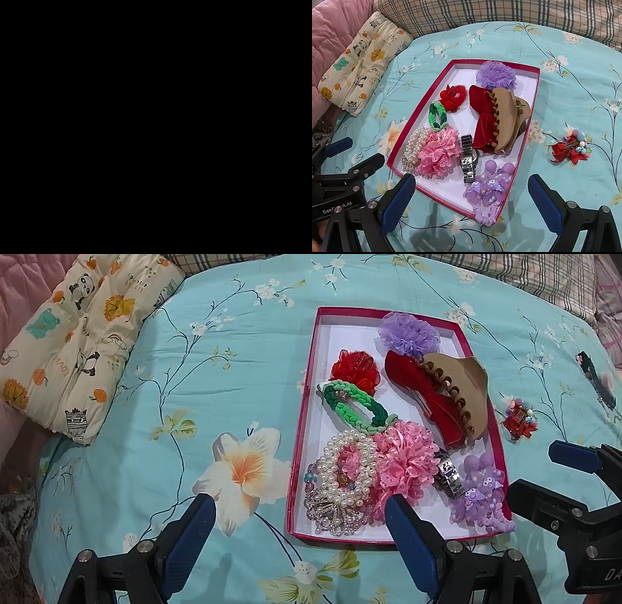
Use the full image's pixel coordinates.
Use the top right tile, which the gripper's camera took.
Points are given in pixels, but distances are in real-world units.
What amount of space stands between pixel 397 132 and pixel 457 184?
0.185 metres

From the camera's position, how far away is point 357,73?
412mm

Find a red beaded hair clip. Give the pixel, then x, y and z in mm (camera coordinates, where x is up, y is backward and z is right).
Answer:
[571,145], at (-29, -175, 162)

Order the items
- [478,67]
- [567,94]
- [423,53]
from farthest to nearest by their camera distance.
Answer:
[423,53], [478,67], [567,94]

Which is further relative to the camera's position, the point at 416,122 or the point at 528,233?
the point at 416,122

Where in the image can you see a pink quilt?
(318, 46)

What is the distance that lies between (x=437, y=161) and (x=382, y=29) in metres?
0.611

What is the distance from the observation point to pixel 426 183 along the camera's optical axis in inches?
8.52

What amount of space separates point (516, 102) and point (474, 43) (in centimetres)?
26.2

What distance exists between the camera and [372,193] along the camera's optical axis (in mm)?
206

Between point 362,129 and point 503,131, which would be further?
point 362,129

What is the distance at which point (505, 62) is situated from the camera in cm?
27.4

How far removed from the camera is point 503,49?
0.310 meters

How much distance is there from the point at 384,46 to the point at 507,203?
0.666m

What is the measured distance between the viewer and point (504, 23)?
33.0cm

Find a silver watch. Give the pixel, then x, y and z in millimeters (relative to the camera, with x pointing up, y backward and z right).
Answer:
[469, 158], at (-47, -201, 3)

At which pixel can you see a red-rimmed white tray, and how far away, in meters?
(419, 112), 0.283 meters

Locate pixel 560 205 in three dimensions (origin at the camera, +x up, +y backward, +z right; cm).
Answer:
(-4.5, -5.9, 5.4)

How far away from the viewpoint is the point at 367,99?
441 millimetres

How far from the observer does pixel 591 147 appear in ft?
0.543

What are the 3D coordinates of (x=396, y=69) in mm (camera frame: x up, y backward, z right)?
(208, -442, -257)
